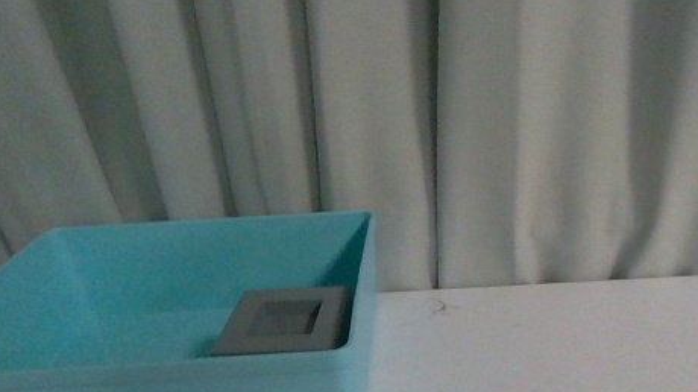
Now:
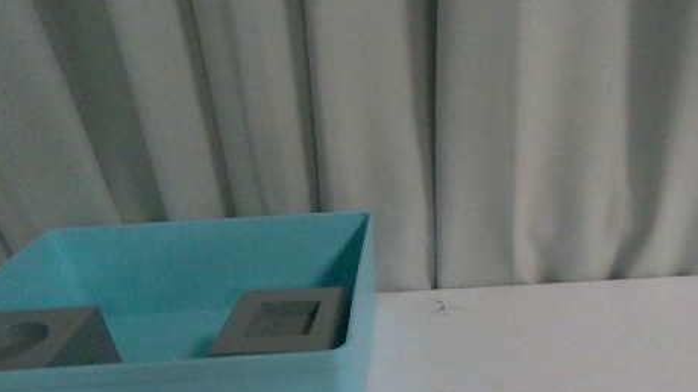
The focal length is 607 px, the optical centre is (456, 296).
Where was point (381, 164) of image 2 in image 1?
[383, 164]
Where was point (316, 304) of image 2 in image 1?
[317, 304]
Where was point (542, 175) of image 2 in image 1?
[543, 175]
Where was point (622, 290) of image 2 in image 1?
[624, 290]
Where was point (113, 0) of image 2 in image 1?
[114, 0]
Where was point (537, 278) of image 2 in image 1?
[539, 278]
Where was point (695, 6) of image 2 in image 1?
[697, 7]
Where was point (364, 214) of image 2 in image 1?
[366, 214]
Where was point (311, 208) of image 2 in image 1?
[312, 208]
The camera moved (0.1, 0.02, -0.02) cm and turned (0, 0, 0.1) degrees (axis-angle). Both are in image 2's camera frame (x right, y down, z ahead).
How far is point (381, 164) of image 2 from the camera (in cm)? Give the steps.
In image 1: (383, 164)
Lens distortion: small
With the camera's turn undone = (383, 164) rotated by (0, 0, -0.1) degrees = (383, 164)
Shift in x = 383 − 381 = 2 px, too small to triangulate
Depth by eye ≈ 58.3 cm
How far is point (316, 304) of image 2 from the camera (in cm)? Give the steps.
In image 1: (317, 304)
Lens distortion: small
With the camera's turn undone = (317, 304) rotated by (0, 0, -0.1) degrees = (317, 304)
Shift in x = 317 − 316 = 1 px, too small to triangulate
Depth by eye ≈ 48.9 cm
